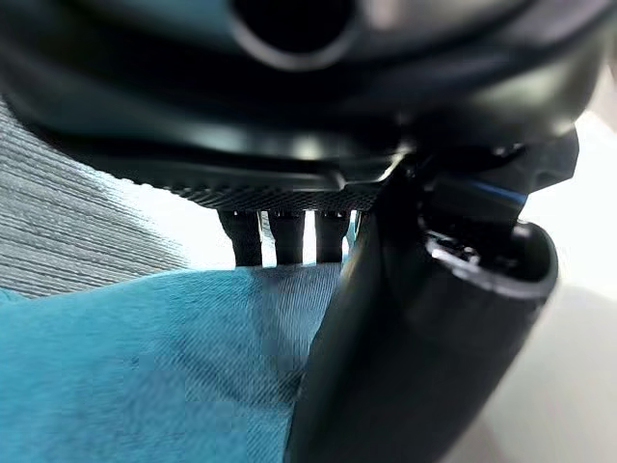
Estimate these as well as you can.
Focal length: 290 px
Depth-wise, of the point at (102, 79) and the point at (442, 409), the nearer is the point at (102, 79).
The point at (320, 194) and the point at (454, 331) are 50 millimeters apart.
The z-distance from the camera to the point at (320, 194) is 86 millimeters.
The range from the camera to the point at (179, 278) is 115 millimeters.
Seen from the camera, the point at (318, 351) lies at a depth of 95 millimeters.
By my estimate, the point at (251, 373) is 100 millimeters from the camera.
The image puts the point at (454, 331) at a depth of 63 millimeters.
